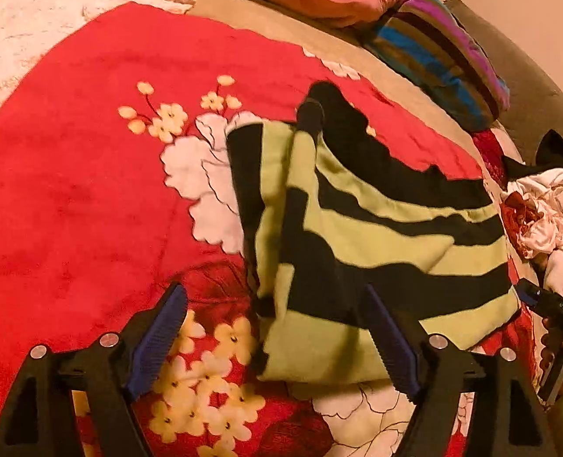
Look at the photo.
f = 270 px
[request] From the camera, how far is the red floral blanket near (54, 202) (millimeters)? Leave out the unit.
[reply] 127
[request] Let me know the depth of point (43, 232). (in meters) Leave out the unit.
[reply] 0.117
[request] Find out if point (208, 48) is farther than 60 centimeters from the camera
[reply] Nope.
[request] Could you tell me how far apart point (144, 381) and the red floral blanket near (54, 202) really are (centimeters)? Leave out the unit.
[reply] 13.6
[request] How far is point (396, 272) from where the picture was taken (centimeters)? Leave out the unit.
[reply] 19.0
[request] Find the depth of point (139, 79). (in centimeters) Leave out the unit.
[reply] 19.9
